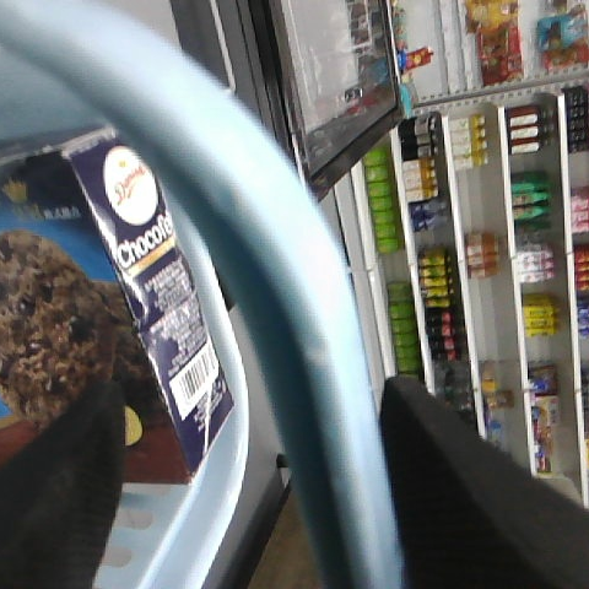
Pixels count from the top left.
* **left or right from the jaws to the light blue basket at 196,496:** left
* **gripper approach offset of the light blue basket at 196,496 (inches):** 4
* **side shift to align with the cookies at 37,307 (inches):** left: 3
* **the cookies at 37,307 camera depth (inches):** 8
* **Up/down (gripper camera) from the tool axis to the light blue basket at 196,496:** down
